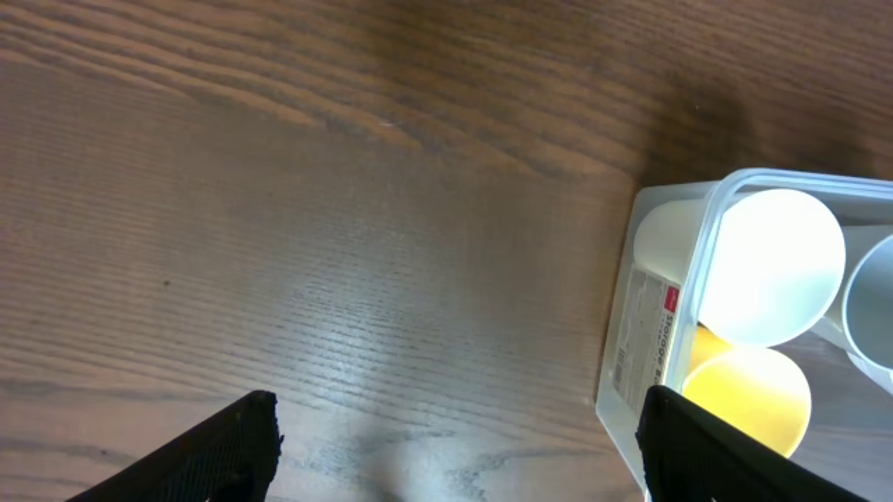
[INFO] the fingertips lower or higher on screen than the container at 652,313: lower
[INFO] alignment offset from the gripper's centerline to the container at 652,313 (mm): right: 110; down: 65
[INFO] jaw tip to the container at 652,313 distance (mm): 185
